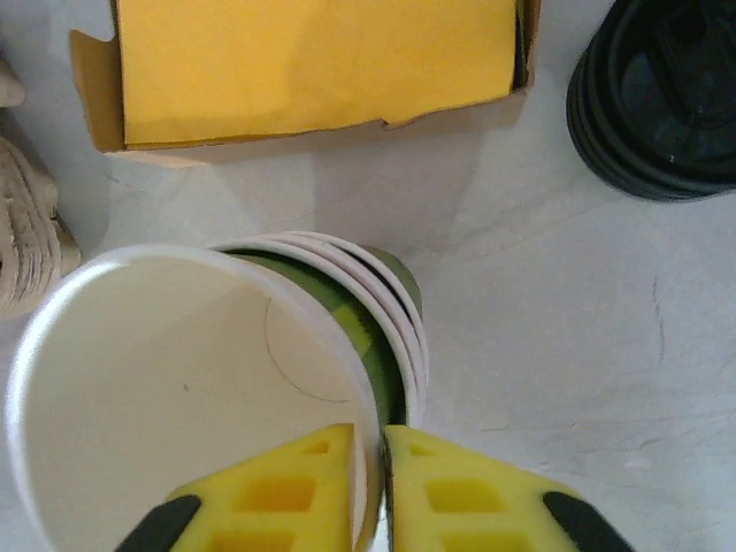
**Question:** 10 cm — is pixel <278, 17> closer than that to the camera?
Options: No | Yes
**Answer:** No

